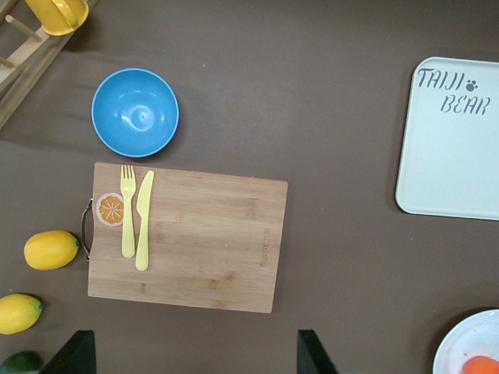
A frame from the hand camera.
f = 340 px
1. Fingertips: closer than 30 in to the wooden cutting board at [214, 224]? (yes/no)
yes
